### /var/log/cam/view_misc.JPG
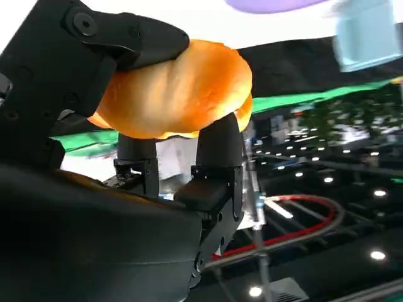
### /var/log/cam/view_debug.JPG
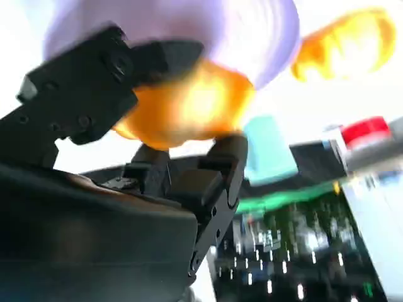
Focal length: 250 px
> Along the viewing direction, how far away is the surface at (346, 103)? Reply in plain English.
In this image, the depth of the surface at (346, 103) is roughly 0.44 metres.
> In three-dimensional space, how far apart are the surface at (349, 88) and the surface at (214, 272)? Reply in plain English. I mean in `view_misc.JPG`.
In the real scene, the surface at (349, 88) and the surface at (214, 272) are separated by 3.07 metres, point to point.
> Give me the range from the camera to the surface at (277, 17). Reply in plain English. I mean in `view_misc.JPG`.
From where the picture was taken, the surface at (277, 17) is about 0.36 metres away.
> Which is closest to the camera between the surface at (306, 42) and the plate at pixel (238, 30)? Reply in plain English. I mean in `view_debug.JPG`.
Looking at the surface at (306, 42) and the plate at pixel (238, 30), what sits nearer the lens is the plate at pixel (238, 30).
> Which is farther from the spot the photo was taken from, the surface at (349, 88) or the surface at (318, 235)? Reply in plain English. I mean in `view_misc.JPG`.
Depth comparison of the surface at (349, 88) and the surface at (318, 235): the farther is the surface at (318, 235).
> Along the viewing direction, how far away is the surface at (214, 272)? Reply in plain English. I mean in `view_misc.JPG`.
The depth at the surface at (214, 272) is 3.30 metres.
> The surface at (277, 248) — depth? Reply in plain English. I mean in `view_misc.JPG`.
The z-distance from the camera to the surface at (277, 248) is 3.79 metres.
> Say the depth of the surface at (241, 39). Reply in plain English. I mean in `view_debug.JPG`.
Along the camera's viewing axis, the surface at (241, 39) is 0.20 metres out.
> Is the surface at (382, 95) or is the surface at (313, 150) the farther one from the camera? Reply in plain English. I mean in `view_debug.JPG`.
For the surface at (382, 95) versus the surface at (313, 150), the deeper object is the surface at (313, 150).
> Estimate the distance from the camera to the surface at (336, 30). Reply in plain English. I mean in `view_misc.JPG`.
The photo places the surface at (336, 30) at a depth of 0.36 metres.
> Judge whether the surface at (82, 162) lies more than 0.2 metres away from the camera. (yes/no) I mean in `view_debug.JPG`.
Yes
